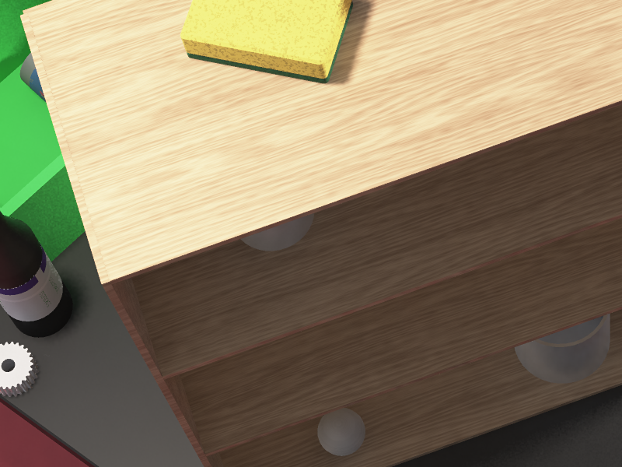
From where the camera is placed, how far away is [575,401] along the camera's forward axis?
1.803m

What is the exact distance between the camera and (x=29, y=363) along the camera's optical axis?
6.129ft

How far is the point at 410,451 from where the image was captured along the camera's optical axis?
1798 mm

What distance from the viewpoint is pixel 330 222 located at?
151.4 centimetres

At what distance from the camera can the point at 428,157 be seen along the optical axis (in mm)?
1330

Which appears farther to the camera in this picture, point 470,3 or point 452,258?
point 452,258

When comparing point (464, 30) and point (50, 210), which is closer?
point (464, 30)

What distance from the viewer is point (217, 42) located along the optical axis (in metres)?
1.356

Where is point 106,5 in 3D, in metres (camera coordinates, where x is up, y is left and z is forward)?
(0.161, 0.144, 1.415)

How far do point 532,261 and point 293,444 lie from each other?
29.9 cm

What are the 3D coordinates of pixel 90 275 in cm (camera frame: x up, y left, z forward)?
(-4.1, 21.1, 192.2)

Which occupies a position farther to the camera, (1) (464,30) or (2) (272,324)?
(2) (272,324)

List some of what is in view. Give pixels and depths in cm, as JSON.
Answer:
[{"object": "ball", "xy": [341, 432], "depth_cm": 177.0}]

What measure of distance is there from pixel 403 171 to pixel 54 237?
25.85 inches

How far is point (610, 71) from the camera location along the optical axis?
1.339 m

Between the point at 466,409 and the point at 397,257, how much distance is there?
0.351 m

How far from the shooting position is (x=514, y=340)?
164.2 cm

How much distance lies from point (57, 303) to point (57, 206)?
0.090 m
